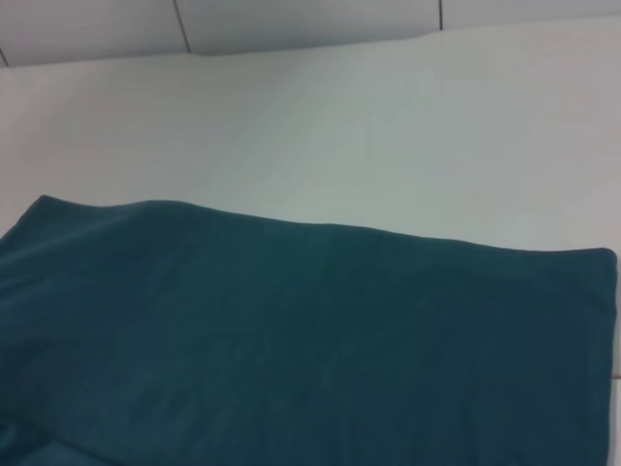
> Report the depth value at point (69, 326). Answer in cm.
44.0
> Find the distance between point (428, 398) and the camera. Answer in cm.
33.4
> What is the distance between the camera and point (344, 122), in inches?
25.2
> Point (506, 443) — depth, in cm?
30.5
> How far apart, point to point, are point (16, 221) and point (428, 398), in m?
0.454
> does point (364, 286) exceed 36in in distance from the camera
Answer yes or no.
no
